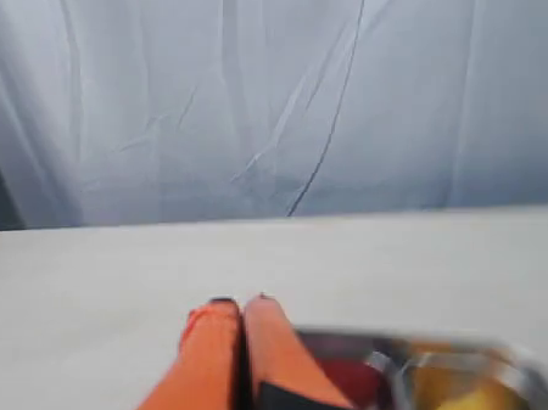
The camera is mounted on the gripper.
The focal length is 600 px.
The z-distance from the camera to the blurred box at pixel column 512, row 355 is 417 millimetres.
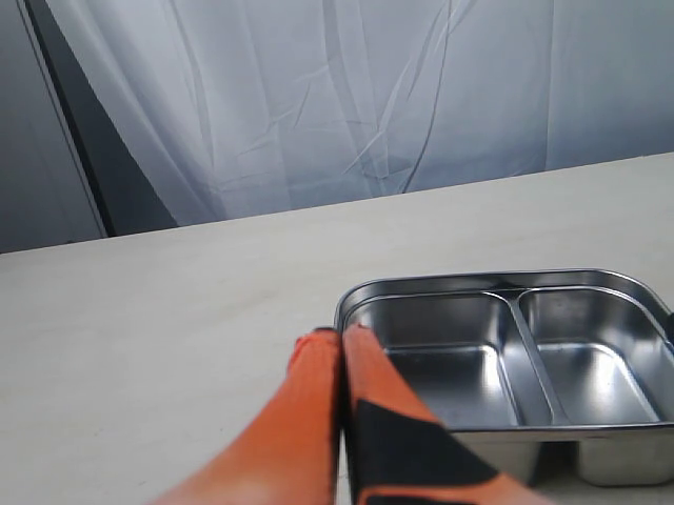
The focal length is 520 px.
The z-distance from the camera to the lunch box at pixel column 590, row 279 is 394 millimetres.
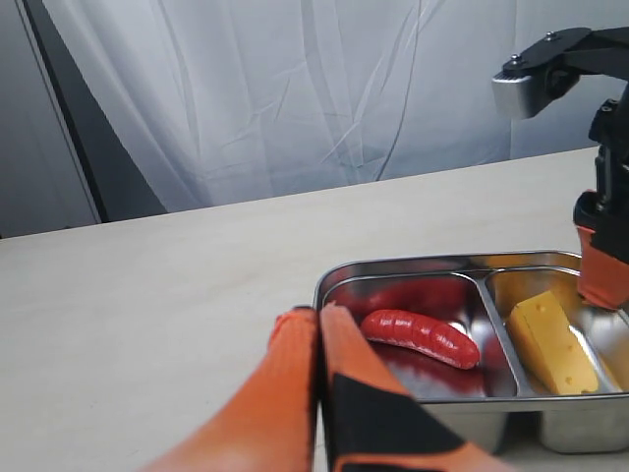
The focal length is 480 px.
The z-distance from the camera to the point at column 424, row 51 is 736 millimetres.
